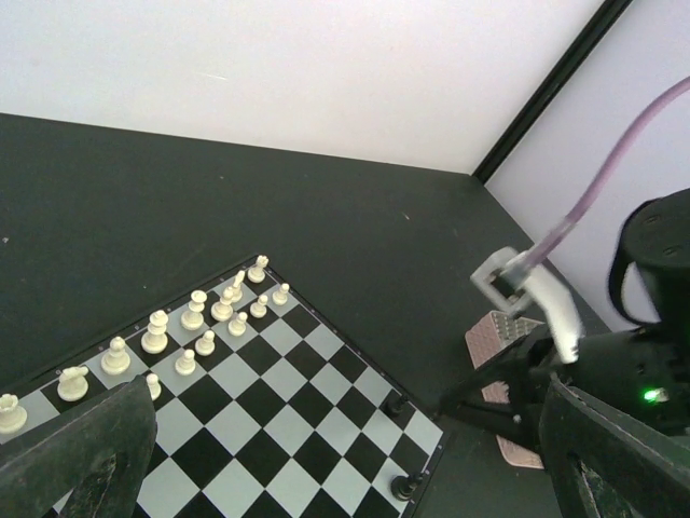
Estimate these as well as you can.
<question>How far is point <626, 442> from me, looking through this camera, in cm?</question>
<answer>The depth is 6.6 centimeters.</answer>
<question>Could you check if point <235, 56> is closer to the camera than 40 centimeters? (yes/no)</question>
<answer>no</answer>
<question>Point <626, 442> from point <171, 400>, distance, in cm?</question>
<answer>I get 31.7 centimeters.</answer>
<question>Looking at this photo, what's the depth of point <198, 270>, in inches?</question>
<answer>That's 17.0 inches.</answer>
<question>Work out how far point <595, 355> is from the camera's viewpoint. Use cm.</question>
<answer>24.3 centimeters or so.</answer>
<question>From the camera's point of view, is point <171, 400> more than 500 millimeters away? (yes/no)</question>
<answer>no</answer>
